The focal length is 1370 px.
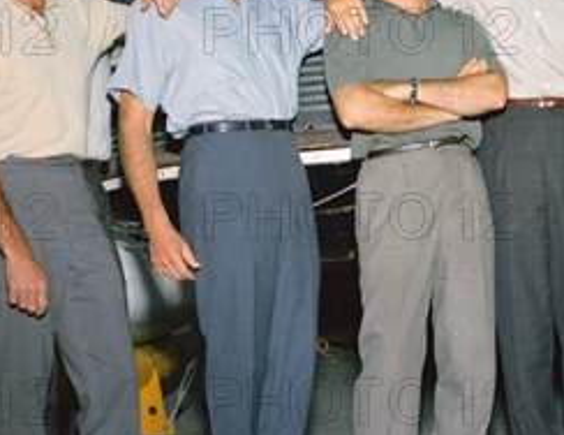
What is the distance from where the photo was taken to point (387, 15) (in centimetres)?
330

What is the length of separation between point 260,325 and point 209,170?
395 millimetres

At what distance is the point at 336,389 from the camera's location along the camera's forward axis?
6.09 m

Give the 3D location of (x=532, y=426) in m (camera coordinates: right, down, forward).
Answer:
(0.62, 0.52, 3.35)

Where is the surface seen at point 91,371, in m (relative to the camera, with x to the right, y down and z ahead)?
(-0.43, 0.35, 3.15)

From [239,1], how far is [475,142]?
669 mm

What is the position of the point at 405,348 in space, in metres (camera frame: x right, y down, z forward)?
(0.30, 0.31, 3.27)

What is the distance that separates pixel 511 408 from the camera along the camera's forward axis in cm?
340

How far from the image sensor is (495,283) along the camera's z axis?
3398 mm

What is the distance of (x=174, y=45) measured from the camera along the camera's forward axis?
10.6ft

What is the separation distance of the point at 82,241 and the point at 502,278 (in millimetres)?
1034

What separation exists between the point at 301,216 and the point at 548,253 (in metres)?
0.63

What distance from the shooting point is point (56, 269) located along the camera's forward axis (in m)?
3.12

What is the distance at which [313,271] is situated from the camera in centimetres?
333

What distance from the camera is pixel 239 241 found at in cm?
321

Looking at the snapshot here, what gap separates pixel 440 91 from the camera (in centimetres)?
316

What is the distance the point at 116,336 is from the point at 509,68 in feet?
3.77

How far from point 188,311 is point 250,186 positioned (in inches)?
83.0
